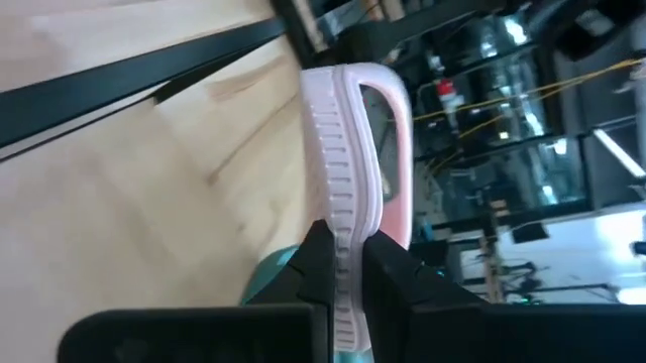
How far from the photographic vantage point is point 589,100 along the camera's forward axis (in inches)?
146.94

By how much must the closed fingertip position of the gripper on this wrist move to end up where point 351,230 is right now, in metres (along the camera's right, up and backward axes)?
(-0.002, 0.004, 0.014)

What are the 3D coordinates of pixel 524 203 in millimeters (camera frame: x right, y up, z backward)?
(2650, -314, -4269)

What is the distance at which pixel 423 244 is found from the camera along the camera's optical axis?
3.825 m

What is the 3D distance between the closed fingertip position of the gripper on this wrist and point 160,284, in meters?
0.183

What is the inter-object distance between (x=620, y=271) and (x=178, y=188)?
16.049 ft

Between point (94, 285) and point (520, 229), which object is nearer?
point (94, 285)

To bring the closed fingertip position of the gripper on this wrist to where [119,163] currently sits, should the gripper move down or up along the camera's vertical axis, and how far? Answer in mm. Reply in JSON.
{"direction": "up", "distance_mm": 29}

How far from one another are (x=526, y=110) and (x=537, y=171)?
791 mm

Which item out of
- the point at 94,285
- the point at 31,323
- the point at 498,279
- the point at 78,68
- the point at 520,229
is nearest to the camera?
the point at 31,323

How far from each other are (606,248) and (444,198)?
1.847 metres

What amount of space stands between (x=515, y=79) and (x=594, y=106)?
884mm

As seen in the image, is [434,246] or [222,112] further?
[434,246]

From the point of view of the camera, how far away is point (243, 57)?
487 millimetres

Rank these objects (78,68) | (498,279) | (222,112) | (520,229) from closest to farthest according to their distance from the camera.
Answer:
(78,68)
(222,112)
(498,279)
(520,229)

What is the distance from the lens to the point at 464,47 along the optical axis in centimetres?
412.7

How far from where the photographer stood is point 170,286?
0.238 meters

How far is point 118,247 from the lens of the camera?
0.215 metres

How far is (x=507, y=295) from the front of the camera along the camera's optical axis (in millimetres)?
3475

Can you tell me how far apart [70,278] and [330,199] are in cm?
18.1

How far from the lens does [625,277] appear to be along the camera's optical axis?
11.747 ft

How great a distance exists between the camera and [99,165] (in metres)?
0.218

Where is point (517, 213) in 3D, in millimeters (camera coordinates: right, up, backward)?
(2464, -429, -4114)

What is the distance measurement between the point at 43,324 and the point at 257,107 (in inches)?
14.46

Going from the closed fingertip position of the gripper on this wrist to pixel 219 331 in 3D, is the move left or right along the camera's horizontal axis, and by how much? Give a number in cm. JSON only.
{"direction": "left", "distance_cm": 2.1}

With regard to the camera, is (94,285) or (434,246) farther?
(434,246)

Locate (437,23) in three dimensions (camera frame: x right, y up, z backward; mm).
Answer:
(203, 271, -572)
